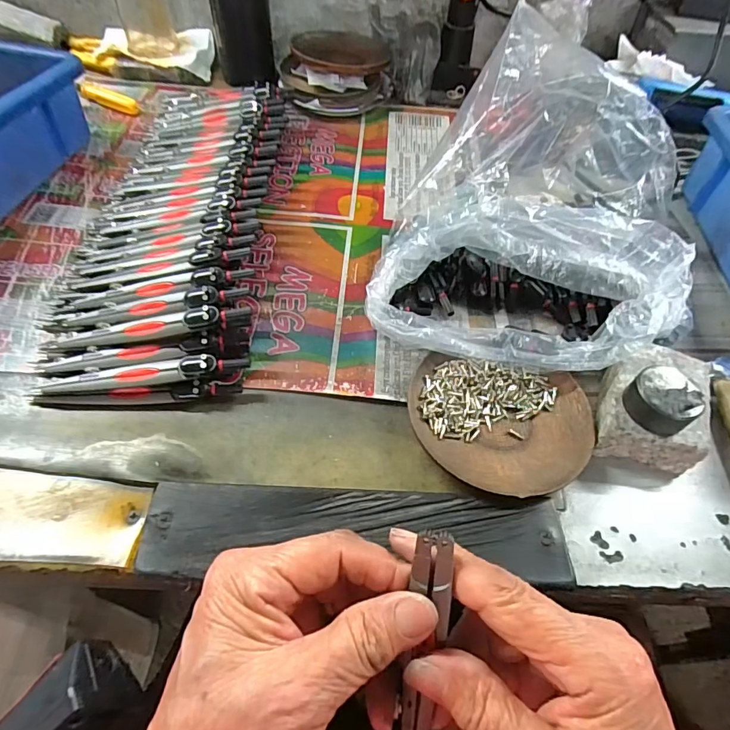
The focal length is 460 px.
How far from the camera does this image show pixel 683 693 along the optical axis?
0.777m

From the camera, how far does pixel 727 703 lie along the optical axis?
78.1 cm

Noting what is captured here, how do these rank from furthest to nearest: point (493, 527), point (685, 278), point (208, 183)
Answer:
point (208, 183), point (685, 278), point (493, 527)

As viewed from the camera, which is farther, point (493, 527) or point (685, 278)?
point (685, 278)

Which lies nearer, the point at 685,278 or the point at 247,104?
the point at 685,278

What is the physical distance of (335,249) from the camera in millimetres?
396

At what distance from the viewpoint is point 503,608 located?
6.22 inches

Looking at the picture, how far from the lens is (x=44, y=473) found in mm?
261

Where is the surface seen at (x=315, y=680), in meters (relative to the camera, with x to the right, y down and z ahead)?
(-0.016, 0.100, 0.146)

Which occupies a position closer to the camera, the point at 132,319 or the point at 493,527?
the point at 493,527

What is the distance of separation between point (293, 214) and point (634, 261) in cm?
28.2

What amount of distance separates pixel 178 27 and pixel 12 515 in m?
0.591

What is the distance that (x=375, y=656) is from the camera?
0.513 feet

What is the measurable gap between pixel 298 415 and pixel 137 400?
3.96 inches

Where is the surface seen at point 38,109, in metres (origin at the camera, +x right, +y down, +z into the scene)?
(-0.280, -0.218, 0.395)

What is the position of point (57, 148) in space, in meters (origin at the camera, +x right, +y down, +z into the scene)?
(-0.285, -0.200, 0.427)

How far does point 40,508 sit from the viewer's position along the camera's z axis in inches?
9.80

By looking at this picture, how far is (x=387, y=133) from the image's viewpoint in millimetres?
519

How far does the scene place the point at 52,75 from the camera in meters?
0.401

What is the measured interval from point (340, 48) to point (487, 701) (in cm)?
64.4

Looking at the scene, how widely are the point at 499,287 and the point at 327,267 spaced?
140 millimetres

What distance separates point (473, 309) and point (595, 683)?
265 mm

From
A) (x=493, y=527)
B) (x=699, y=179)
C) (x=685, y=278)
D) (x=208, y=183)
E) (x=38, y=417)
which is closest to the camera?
(x=493, y=527)
